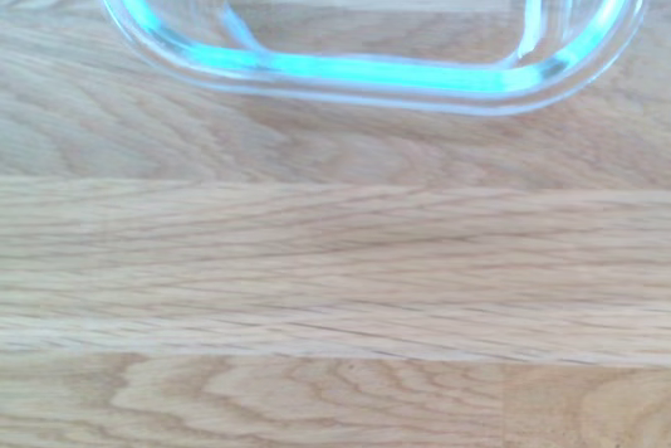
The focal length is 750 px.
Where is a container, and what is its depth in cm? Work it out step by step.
Pixel: (465, 29)
Opposite edges: (122, 30), (633, 30)
Size in pixels = 633 - 122 = 511 px
Real size ≈ 14.9 cm
Depth = focal length × real size / size in pixels = 750 × 14.9 / 511 = 21.9 cm
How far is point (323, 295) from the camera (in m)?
0.22
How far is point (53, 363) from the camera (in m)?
0.22
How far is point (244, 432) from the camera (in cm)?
21.5
